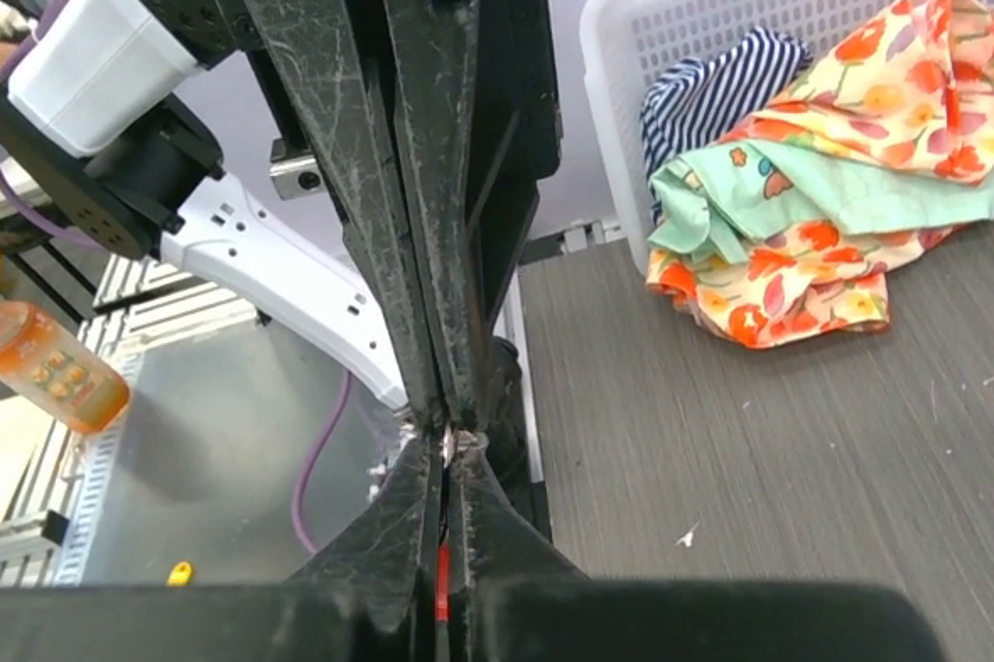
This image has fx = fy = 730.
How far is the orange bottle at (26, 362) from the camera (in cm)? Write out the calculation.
Real span ≈ 7.5 cm
Edge pixels: (9, 384), (57, 323)
Span in pixels = √((57 - 9)² + (384 - 323)²) = 78 px
Depth = focal length × real span / span in pixels = 730 × 7.5 / 78 = 70.2 cm
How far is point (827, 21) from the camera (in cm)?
60.6
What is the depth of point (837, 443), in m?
0.533
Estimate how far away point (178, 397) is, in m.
0.813
